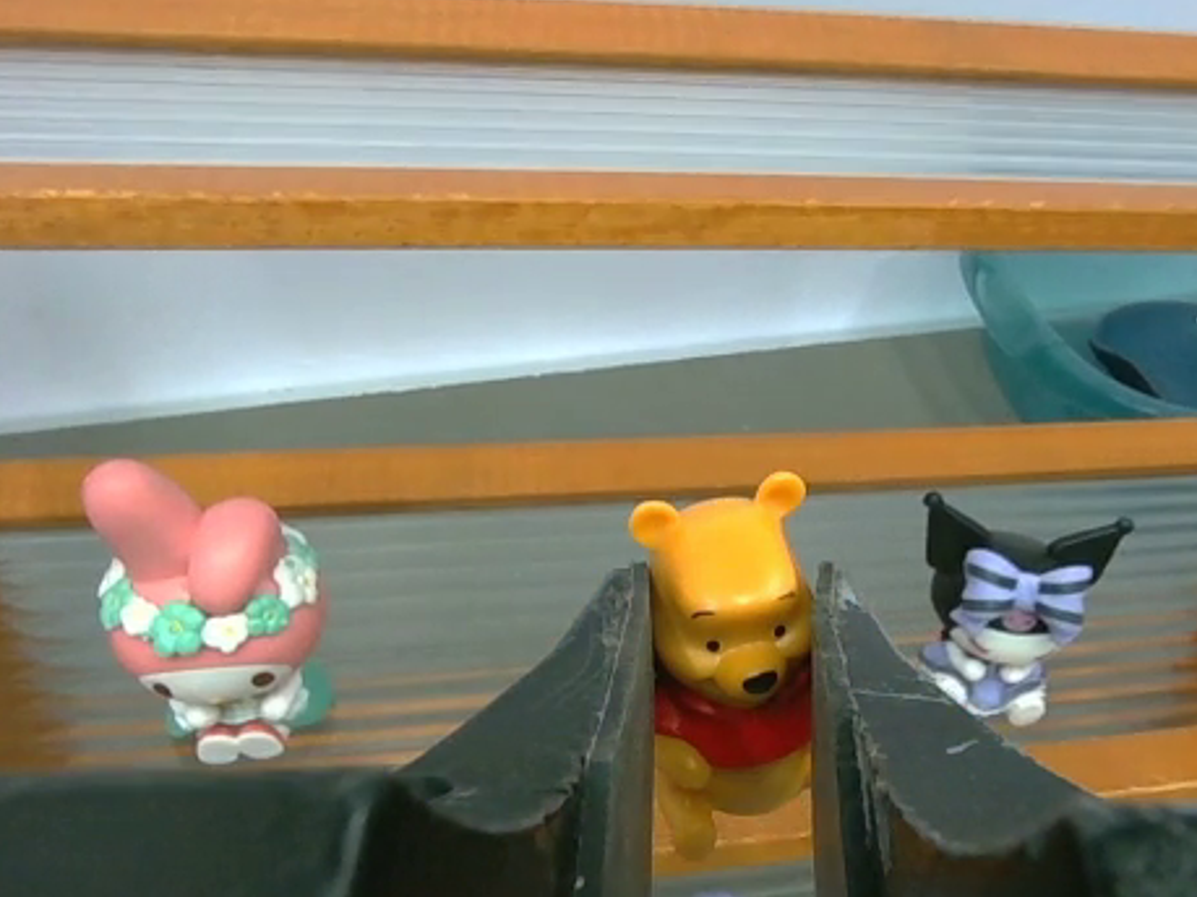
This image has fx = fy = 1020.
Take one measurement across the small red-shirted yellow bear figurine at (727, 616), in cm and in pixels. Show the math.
Actual size ~ 4.5 cm
Opposite edges: (716, 500), (748, 814)
Size in the image = sqrt((748 - 716)**2 + (814 - 500)**2) = 316 px
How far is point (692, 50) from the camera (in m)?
0.24
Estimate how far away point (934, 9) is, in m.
0.58
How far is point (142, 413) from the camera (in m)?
0.57
